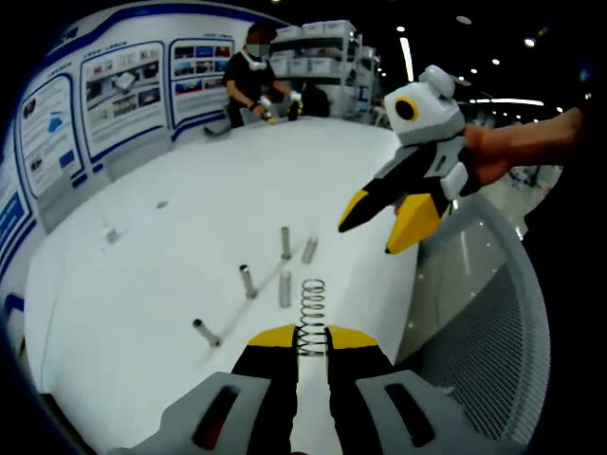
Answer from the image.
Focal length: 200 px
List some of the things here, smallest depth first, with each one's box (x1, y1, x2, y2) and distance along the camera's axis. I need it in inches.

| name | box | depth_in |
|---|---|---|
| metal bolt | [193, 318, 221, 347] | 7.6 |
| metal bolt | [239, 264, 257, 299] | 9.9 |
| metal bolt | [281, 227, 291, 260] | 11.2 |
| white storage bin | [309, 57, 340, 76] | 73.0 |
| white storage bin | [289, 58, 310, 75] | 77.3 |
| white storage bin | [269, 58, 289, 77] | 79.3 |

